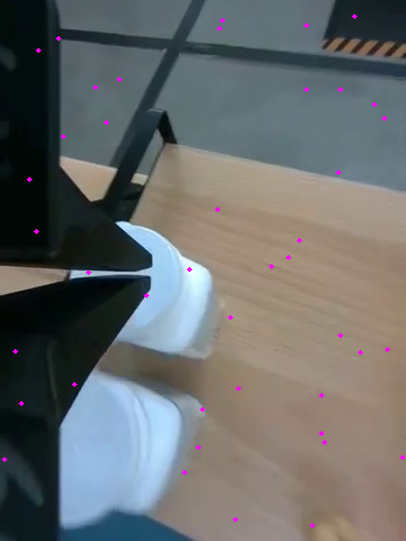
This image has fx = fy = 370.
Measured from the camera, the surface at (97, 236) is 7.0 cm away.
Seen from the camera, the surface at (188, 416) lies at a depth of 16.6 cm.
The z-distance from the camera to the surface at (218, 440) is 18.1 cm.
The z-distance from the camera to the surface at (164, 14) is 162.9 cm.
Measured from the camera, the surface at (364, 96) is 130.9 cm away.
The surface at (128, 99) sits 150.6 cm from the camera.
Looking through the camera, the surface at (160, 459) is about 13.4 cm away.
